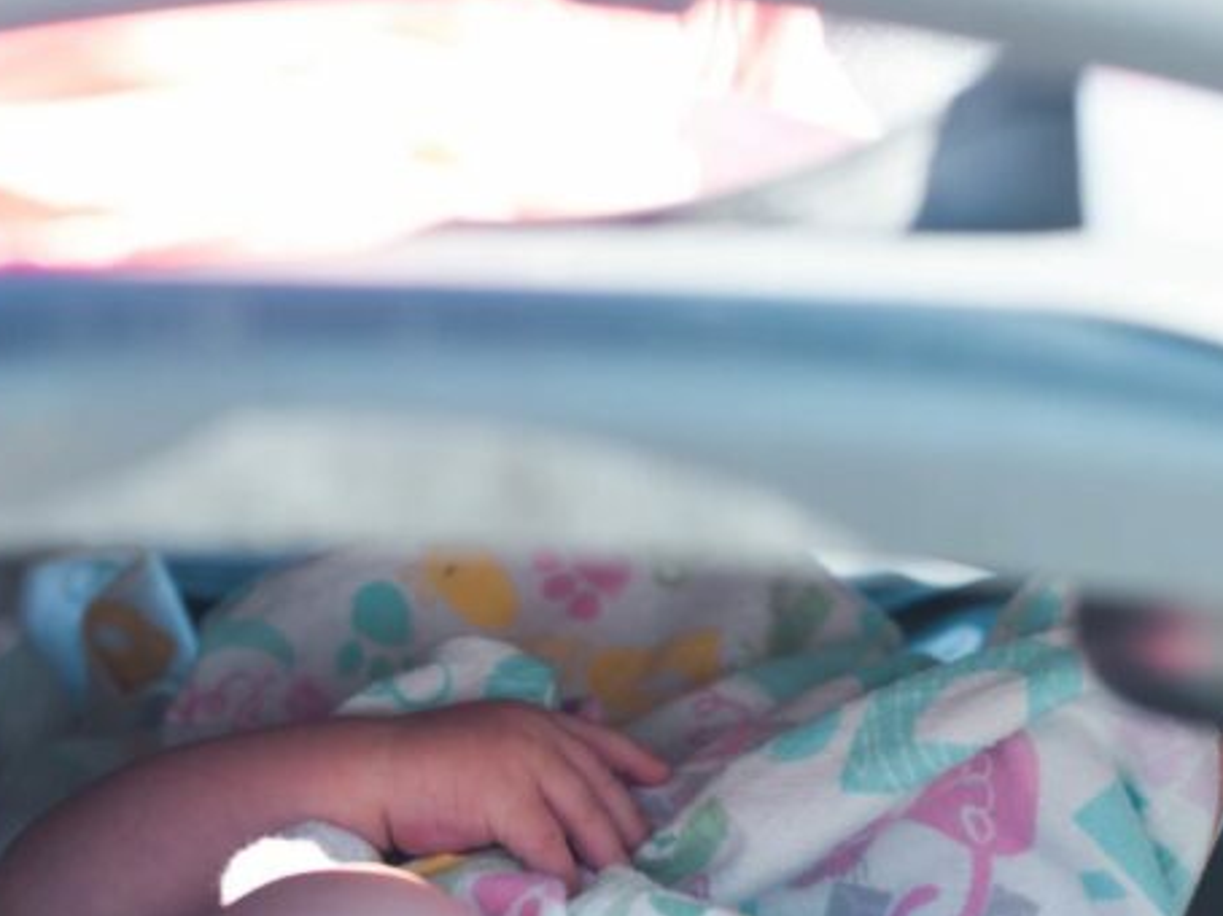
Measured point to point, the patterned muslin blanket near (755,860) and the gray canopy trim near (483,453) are 18 inches apart.
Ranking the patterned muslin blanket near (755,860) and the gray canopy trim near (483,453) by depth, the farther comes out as the patterned muslin blanket.
